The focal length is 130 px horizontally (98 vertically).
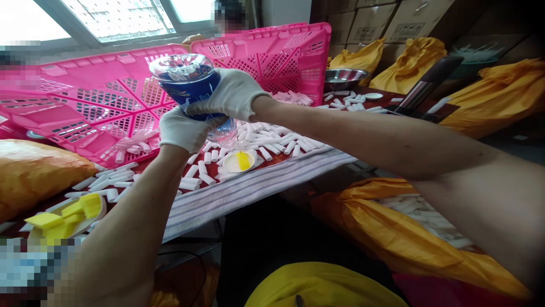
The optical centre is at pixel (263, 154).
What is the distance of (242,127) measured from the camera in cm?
53.8

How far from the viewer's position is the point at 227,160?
42.8 cm

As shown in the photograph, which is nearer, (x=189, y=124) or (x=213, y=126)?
(x=189, y=124)

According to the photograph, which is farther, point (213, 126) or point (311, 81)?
point (311, 81)

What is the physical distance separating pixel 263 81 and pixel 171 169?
0.717m

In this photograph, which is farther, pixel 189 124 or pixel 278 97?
pixel 278 97

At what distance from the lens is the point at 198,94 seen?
0.181 meters

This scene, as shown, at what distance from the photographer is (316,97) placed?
0.645 metres

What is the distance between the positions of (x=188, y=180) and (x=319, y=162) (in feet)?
1.266

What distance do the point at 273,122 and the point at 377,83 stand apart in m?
1.540

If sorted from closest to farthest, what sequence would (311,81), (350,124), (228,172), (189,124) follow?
(350,124) < (189,124) < (228,172) < (311,81)

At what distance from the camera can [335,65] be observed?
1294mm

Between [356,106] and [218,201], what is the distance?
0.747m

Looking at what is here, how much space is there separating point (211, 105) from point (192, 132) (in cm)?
6.0

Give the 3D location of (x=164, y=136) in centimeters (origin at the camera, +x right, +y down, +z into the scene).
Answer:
(-14.7, -3.6, 19.8)

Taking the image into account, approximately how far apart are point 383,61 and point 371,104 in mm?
1023

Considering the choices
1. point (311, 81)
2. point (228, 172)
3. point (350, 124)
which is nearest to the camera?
point (350, 124)

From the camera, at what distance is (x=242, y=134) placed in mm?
502

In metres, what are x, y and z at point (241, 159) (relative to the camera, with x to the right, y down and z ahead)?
(-0.069, 0.018, 0.403)

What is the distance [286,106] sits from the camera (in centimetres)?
16.4

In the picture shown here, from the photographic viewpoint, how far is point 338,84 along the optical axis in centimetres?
74.0

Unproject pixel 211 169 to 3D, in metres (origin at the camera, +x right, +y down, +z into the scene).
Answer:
(-0.170, 0.067, 0.433)

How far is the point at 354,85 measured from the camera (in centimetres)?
73.3
